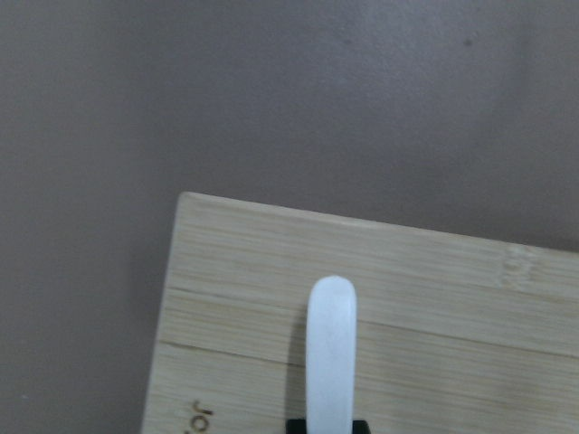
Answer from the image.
Seen from the camera, the point at x=352, y=133 lies at a depth of 19.3 cm.
The point at x=498, y=312 sits 17.1 cm from the camera.
From the look of it, the point at x=324, y=29 is 19.5 cm from the camera.
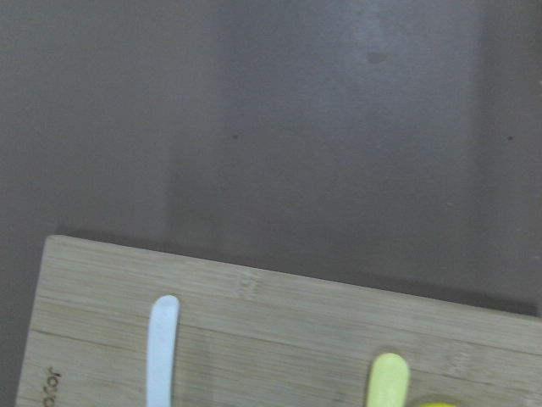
Seen from the camera, the point at x=439, y=86 lies at a depth of 26.7 cm.
The point at x=107, y=64 sits 29.0 cm from the camera.
From the look of it, the point at x=410, y=170 is 26.5 cm from the camera.
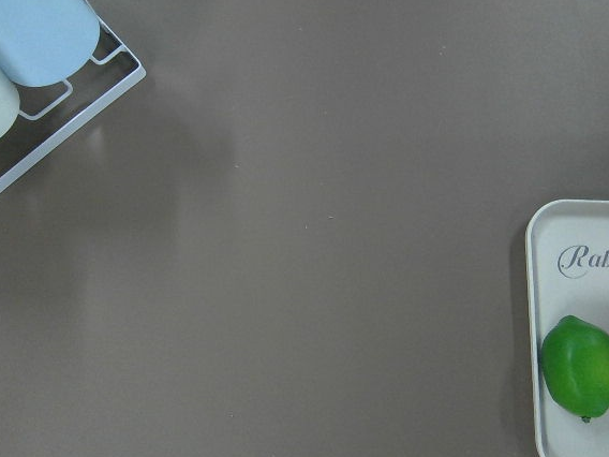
Seen from the camera, the point at x=38, y=439 lies at a depth of 37.8 cm.
The point at x=237, y=224 sits 41.2 cm from the camera.
From the look of it, the point at x=220, y=290 is 40.0 cm from the camera.
